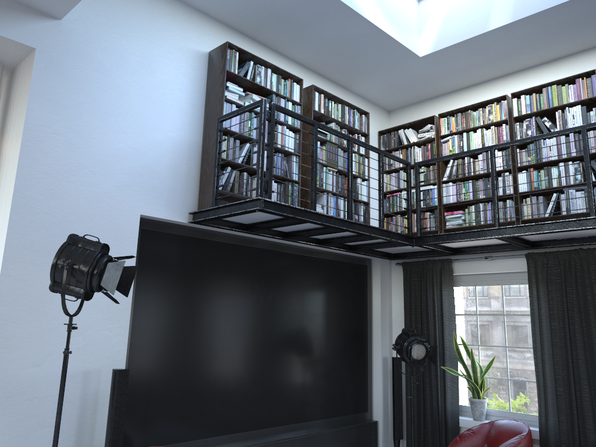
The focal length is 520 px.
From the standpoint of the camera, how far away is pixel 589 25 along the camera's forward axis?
201 inches

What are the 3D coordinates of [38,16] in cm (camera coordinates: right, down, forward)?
(-196, -141, 390)

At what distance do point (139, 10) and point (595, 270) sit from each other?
4.91 metres

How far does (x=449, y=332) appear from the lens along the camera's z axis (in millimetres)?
5928

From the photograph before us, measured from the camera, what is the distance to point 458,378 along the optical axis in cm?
602

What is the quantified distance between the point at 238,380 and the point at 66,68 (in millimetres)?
3124

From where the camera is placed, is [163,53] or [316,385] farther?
[316,385]

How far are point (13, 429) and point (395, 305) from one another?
177 inches

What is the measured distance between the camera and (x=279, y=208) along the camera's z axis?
4.15 metres

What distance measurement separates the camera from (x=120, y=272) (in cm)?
311

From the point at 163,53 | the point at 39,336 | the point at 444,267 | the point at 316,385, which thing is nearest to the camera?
the point at 39,336

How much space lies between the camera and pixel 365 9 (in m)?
5.10

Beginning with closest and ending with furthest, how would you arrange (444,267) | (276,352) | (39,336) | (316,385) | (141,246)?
(39,336) < (141,246) < (276,352) < (316,385) < (444,267)

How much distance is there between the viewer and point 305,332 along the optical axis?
222 inches

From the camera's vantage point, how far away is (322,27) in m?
5.25

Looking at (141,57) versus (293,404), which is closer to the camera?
(141,57)

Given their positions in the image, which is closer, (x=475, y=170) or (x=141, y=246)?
(x=141, y=246)

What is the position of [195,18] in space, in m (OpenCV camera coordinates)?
(-0.99, -1.78, 5.00)

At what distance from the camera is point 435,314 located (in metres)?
6.11

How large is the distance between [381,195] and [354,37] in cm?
170

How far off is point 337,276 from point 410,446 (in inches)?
84.1

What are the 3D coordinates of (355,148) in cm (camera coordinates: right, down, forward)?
(68, -65, 615)

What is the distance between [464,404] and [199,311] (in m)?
3.34
